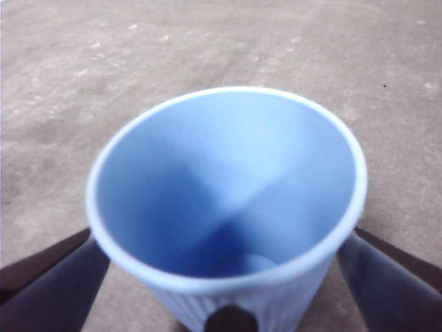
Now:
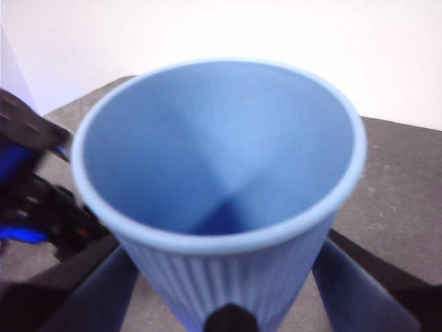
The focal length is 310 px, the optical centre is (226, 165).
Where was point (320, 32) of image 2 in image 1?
out of view
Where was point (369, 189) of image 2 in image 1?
[426, 84]
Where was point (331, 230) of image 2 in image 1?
on the gripper
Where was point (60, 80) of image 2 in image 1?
out of view
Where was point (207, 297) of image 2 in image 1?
moved
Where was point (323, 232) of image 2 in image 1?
on the gripper
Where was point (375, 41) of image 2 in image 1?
out of view
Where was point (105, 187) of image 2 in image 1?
moved
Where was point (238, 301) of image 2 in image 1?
moved
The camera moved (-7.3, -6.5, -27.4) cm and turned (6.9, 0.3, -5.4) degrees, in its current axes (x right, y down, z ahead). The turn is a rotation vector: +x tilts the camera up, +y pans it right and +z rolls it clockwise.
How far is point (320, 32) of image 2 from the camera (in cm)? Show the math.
Match in image 1: out of view, so can't triangulate
Estimated depth ≈ 70.7 cm
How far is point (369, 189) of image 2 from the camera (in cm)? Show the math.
Match in image 1: (426, 84)
Lens distortion: small
With the camera's turn undone = (426, 84) rotated by (-6.9, -0.3, 5.4) degrees = (425, 141)
Parallax in x = 425 - 369 = 56 px
Pixels from centre = 425 - 226 = 199 px
Depth = (focal length · move right - pixels from centre · move ahead) / parallax = (310 · (-7.3) - 199 · (-27.4)) / 56 = (-2263 - (-5452.6)) / 56 = 3189.6 / 56 = 57.0 cm
